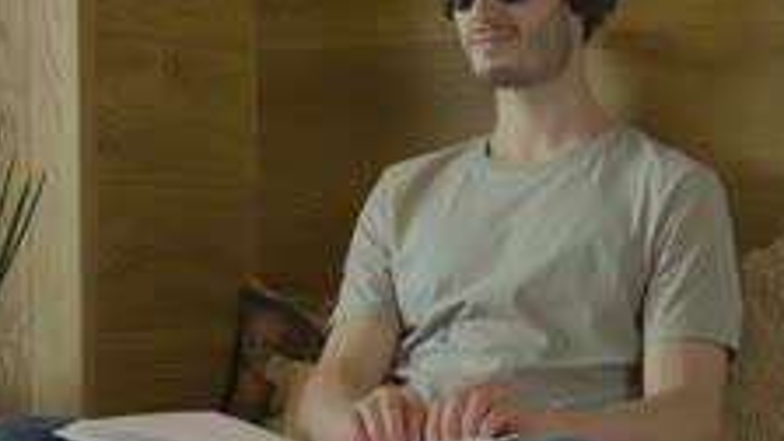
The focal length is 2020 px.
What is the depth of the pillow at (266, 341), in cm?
303.1
